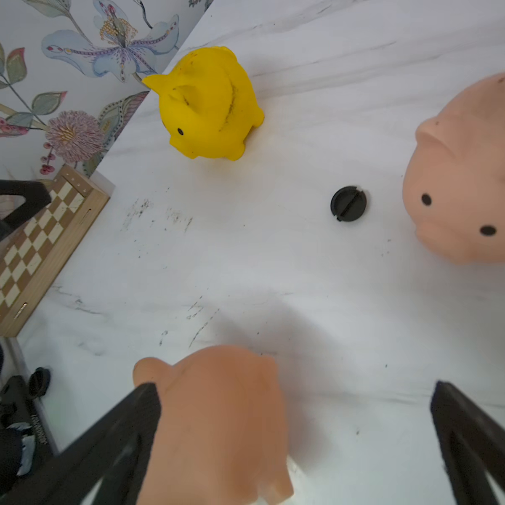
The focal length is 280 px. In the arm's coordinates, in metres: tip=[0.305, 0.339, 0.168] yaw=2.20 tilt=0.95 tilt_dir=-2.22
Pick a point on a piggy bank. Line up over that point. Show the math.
Piggy bank: at (502, 172)
Where the gripper would land: (365, 391)
Error right in the image ≈ 0.096 m
Error up in the image ≈ 0.098 m
Image right, in the arm's axes = (cos(yaw), sin(yaw)) = (cos(2.20), sin(2.20)) = (-0.589, 0.808)
Image up, in the arm's axes = (-sin(yaw), cos(yaw)) = (-0.808, -0.589)
Move = error right × image right + error up × image up = 0.096 × (-0.589, 0.808) + 0.098 × (-0.808, -0.589) = (-0.136, 0.020) m
Goal = tip + move = (0.305, 0.339) + (-0.136, 0.020) = (0.169, 0.359) m
Distance to move = √((-0.136)² + 0.020²) = 0.137 m
Lined up to begin with (within 0.02 m)? 0.137 ≥ 0.02, so no
